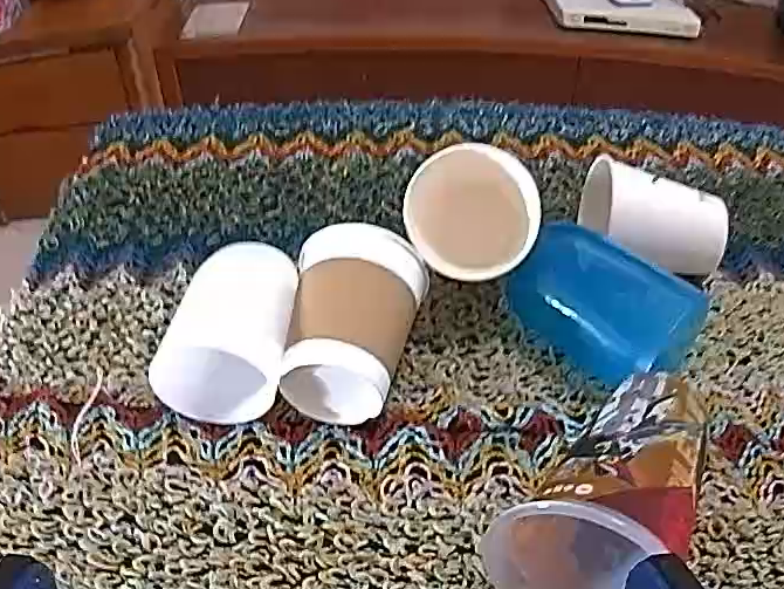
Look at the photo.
Question: How far is the printed cup from me, looking through this camera? Tell me briefly.
Answer: Depth: 0.241 metres.

Question: Judging by the image, how wide do you think the cream cup @ column 473, row 214 is? Answer in a sentence.
Answer: My estimate is 0.073 metres.

Question: Locate a white cup and estimate the distance from the camera (m).
Answer: column 224, row 335, 0.345 metres

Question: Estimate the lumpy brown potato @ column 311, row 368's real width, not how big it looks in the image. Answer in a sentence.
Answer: No lumpy brown potato in view, so I can't say.

Question: Give the pixel coordinates of a brown sleeved cup.
Answer: column 350, row 329

